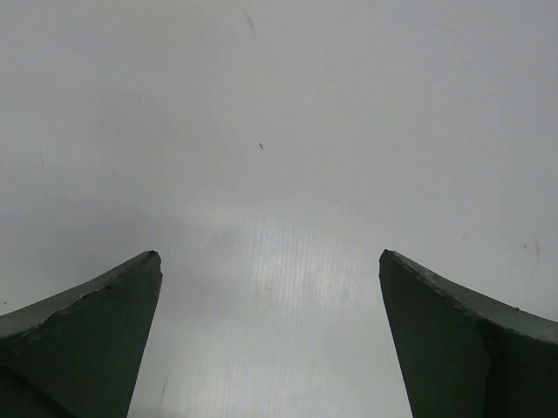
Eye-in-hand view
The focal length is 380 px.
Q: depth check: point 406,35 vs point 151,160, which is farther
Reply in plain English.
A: Of point 406,35 and point 151,160, the one with the larger depth is point 406,35.
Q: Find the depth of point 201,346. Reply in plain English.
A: The distance from the camera to point 201,346 comes out to 32.3 cm.
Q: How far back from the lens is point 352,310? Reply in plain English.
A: Measured from the camera, point 352,310 is 35.6 cm away.
